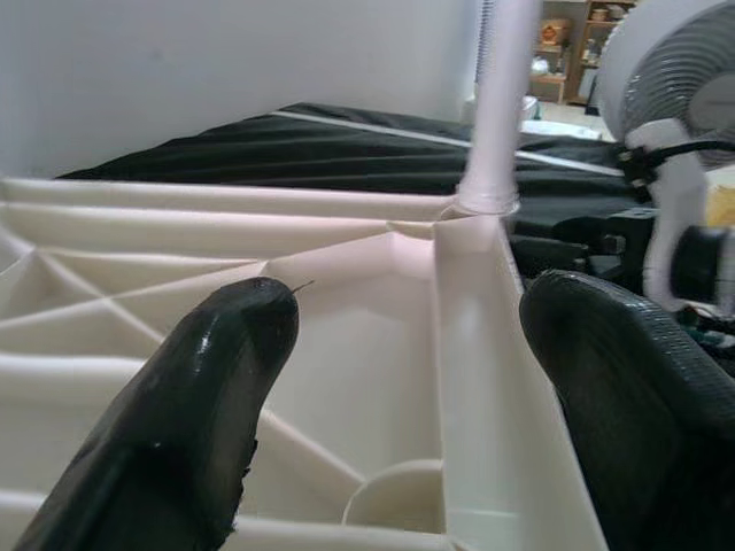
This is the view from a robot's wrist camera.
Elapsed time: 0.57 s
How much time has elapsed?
0.57 s

I'm wondering how far the white fan at 677,103 is from the spot at pixel 256,336. (Unit: inches) Digits only.
19

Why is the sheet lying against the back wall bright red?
The sheet by the wall is not red; it is black with a pale stripe.

Compute the depth of the spot at pixel 626,403 in camera coordinates. (Unit: inches) Digits only.
3

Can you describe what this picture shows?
Two dark gripper fingers are held over a cream plastic piece with raised ribs and an upright pole at its corner, with a black sheet, a wall, a fan and shelves behind.

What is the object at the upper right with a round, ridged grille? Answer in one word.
Fan

What distance separates the white fan at 677,103 from the camera, in inches? Digits only.
17

Distance of the spot at pixel 196,389 relative to the spot at pixel 667,256, in inches? Digits only.
13

